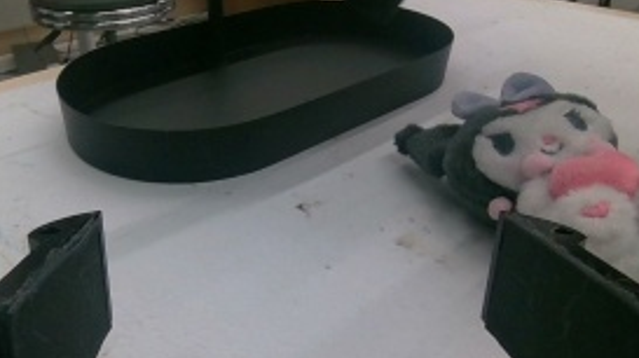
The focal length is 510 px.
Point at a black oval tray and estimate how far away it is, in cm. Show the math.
Location: (207, 99)
Opposite edges: (66, 132), (448, 48)
Apparent size = √((448 − 66)² + (132 − 48)²) = 391 px
Real size ≈ 25.0 cm
Distance from the camera = focal length × real size ÷ apparent size = 510 × 25.0 ÷ 391 = 32.6 cm
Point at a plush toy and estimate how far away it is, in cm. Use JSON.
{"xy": [530, 157], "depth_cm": 19.8}
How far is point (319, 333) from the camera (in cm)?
18.5
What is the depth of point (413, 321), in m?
0.190
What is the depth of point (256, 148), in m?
0.266
